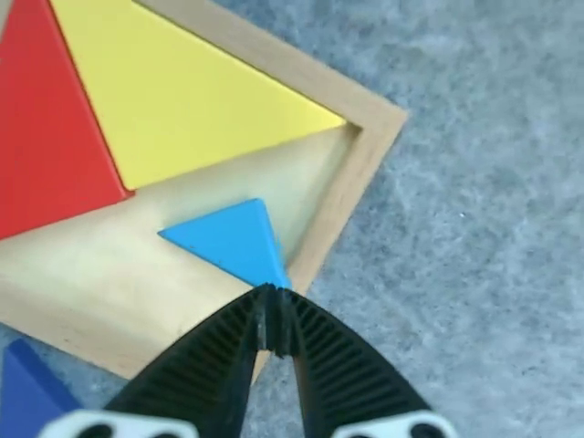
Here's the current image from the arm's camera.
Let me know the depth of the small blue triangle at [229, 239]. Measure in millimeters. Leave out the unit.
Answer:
128
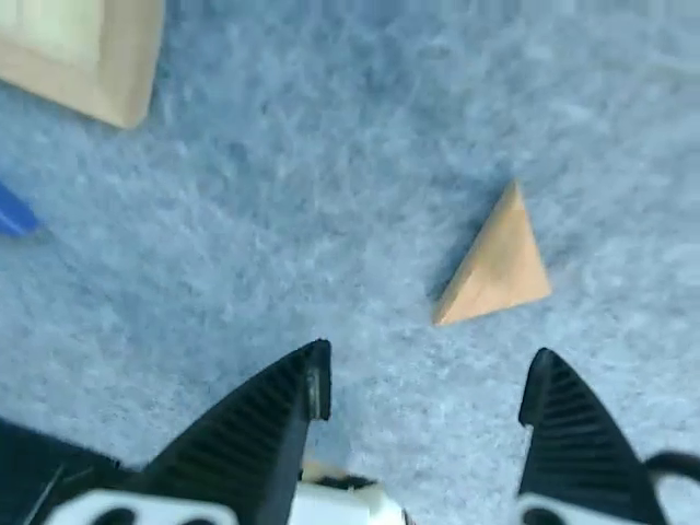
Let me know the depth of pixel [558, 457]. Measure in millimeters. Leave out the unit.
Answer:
86
